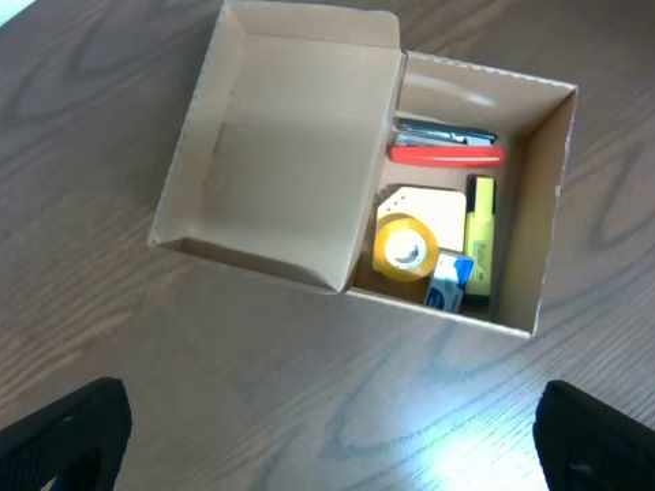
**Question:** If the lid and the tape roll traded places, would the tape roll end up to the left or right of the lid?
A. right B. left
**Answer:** B.

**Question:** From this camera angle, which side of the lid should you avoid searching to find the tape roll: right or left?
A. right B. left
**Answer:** B.

